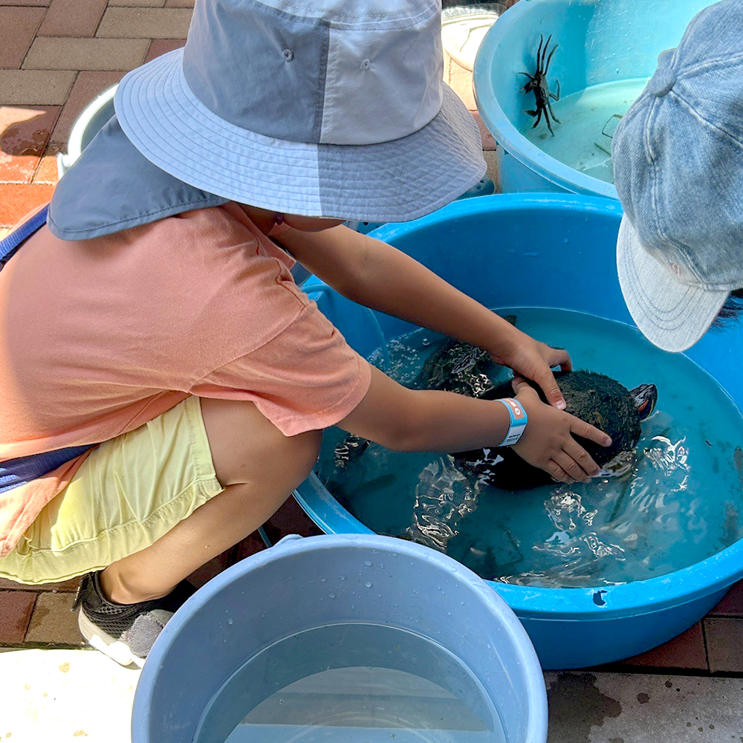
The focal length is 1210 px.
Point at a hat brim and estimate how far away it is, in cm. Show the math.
Location: (299, 165)
Opposite edges: (120, 123), (474, 183)
Size in pixels = √((474 − 120)² + (183 − 123)²) = 359 px
True size ≈ 33.1 cm
Distance from the camera = focal length × true size ÷ size in pixels = 1210 × 33.1 ÷ 359 = 111.6 cm
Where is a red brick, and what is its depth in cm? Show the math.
Location: (145, 23)
Opposite edges: (100, 24), (190, 21)
Size in pixels = √((190 − 100)² + (24 − 21)²) = 90 px
True size ≈ 16.8 cm
Distance from the camera = focal length × true size ÷ size in pixels = 1210 × 16.8 ÷ 90 = 225.9 cm
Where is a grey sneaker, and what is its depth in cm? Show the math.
Location: (124, 620)
Opposite edges: (78, 621), (174, 612)
Size in pixels = √((174 − 78)² + (621 − 612)²) = 96 px
True size ≈ 11.3 cm
Distance from the camera = focal length × true size ÷ size in pixels = 1210 × 11.3 ÷ 96 = 142.4 cm
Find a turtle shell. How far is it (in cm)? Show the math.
Location: (582, 405)
Opposite edges: (466, 470), (631, 397)
Size in pixels = √((631 − 466)² + (470 − 397)²) = 180 px
True size ≈ 22.6 cm
Distance from the camera = focal length × true size ÷ size in pixels = 1210 × 22.6 ÷ 180 = 151.9 cm
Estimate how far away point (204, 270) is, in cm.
114.6
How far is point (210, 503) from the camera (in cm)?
130.8
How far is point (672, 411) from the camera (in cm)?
164.0
